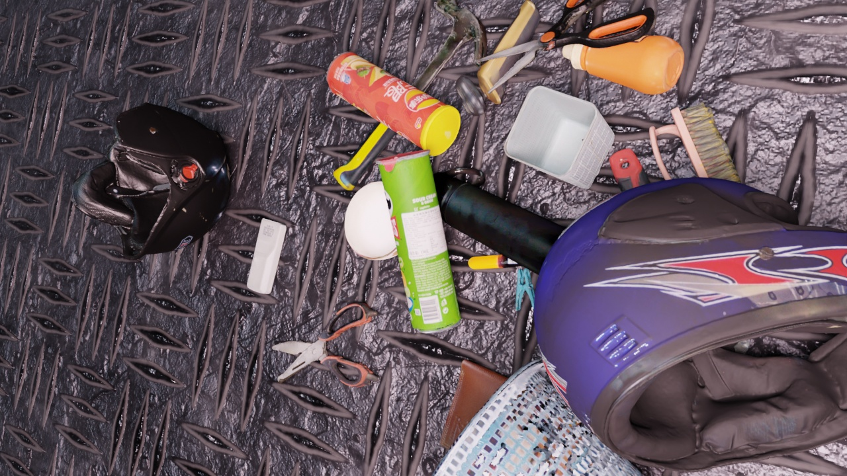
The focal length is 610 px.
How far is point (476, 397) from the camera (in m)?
0.780
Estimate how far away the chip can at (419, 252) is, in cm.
80.4
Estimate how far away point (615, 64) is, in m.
0.712
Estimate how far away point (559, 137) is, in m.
0.693
